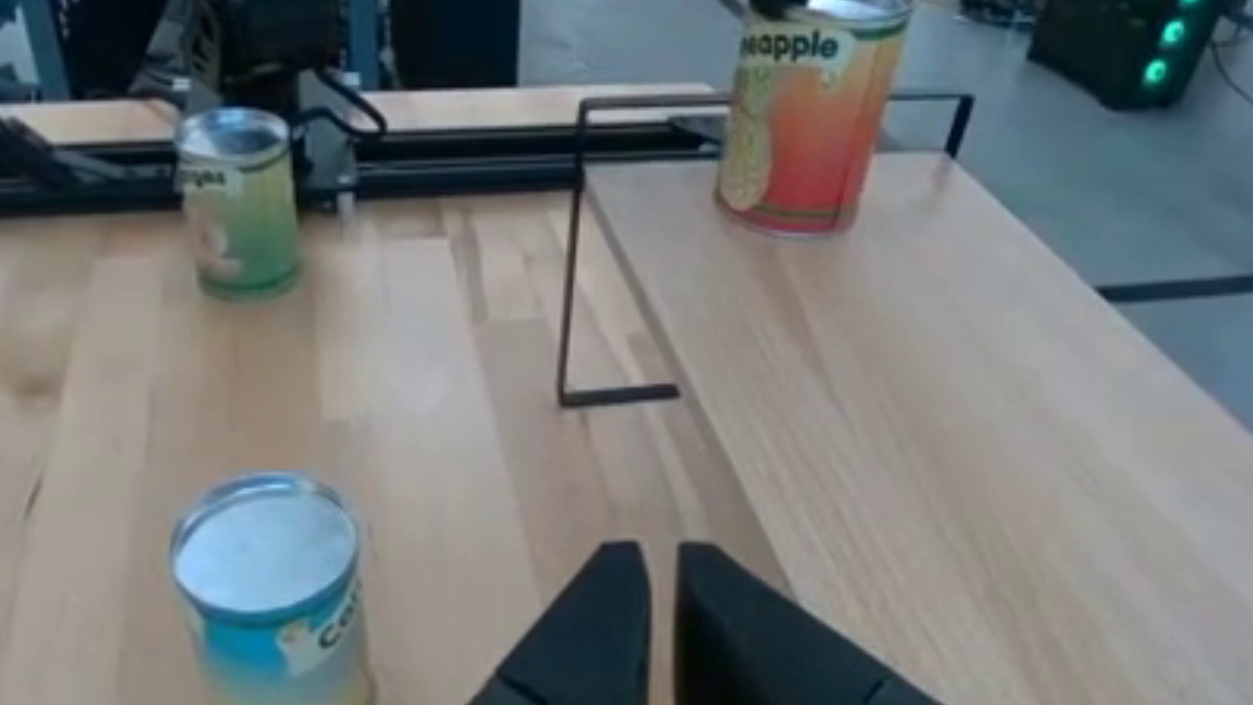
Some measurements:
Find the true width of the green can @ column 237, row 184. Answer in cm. approx. 6.6cm
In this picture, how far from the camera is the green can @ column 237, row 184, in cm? approx. 60.0cm
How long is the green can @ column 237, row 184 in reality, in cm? approx. 11.6cm
